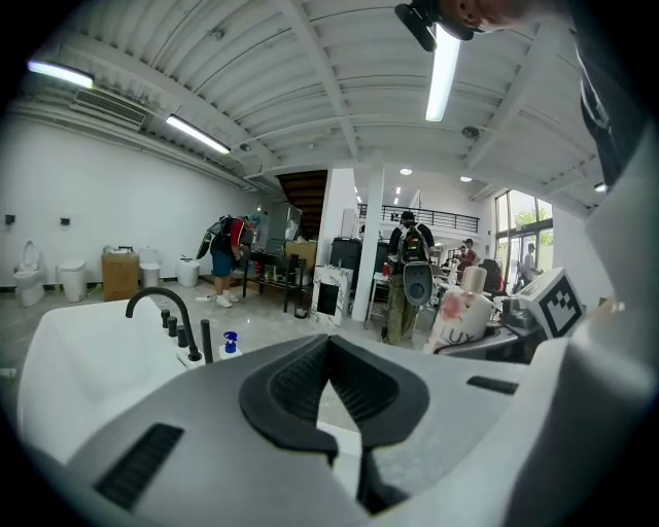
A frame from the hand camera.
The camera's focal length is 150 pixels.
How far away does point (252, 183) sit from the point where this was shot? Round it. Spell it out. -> Three hundred sixty-one centimetres.
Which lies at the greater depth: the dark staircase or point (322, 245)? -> The dark staircase.
